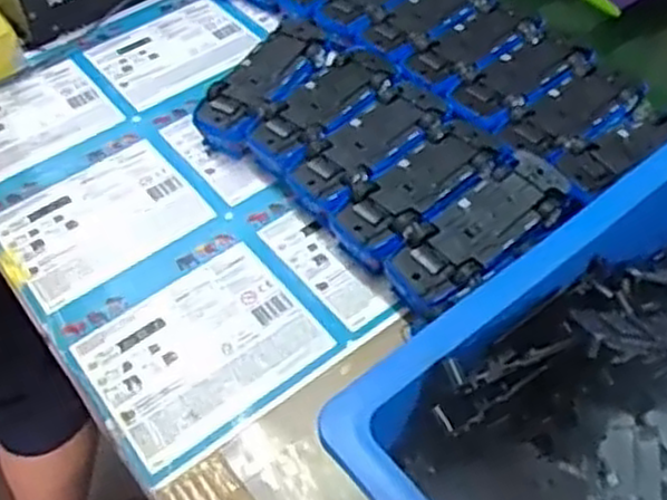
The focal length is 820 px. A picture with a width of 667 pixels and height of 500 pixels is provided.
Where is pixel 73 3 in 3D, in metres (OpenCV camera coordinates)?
(-0.242, -0.229, 0.739)

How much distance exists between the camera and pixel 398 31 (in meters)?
0.667

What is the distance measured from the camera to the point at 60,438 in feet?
3.009

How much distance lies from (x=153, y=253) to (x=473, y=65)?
284mm

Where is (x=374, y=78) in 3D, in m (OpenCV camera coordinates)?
(0.032, -0.134, 0.623)

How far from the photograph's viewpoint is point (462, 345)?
393mm

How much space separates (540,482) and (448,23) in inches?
16.40

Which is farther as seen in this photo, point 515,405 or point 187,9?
point 187,9

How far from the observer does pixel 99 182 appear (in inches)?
24.77

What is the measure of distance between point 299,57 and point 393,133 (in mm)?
115

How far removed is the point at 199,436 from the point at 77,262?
0.549 feet

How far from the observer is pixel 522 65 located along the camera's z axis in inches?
24.78

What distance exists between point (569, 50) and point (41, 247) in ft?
1.407

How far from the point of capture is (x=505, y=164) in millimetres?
552

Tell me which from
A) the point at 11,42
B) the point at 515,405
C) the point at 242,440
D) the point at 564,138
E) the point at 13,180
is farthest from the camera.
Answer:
the point at 11,42

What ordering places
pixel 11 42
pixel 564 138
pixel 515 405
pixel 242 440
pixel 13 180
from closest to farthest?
pixel 515 405
pixel 242 440
pixel 564 138
pixel 13 180
pixel 11 42

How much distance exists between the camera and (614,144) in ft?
1.878

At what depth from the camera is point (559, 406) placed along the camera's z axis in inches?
16.07

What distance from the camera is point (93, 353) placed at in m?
0.532

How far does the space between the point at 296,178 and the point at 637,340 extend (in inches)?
10.88

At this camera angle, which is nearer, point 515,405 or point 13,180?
point 515,405

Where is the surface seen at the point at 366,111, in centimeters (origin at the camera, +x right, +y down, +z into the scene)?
(2.5, -10.5, 60.3)

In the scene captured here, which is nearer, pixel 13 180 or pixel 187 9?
pixel 13 180
